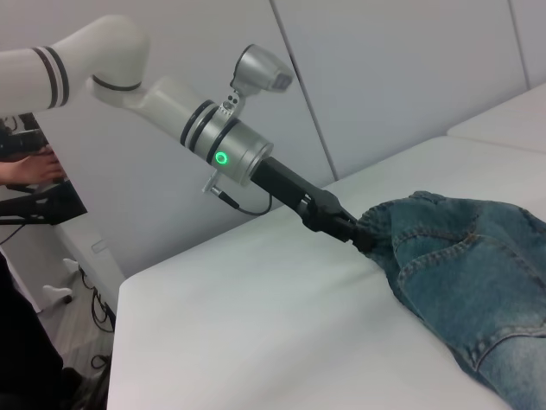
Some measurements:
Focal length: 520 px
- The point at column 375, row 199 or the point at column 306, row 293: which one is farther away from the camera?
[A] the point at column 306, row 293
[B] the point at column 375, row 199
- B
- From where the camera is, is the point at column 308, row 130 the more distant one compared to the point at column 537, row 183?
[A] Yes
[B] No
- A
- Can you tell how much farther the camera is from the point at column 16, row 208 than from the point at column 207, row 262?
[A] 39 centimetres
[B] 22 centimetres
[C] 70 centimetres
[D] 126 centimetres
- C
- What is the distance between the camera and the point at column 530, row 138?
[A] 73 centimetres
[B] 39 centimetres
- A
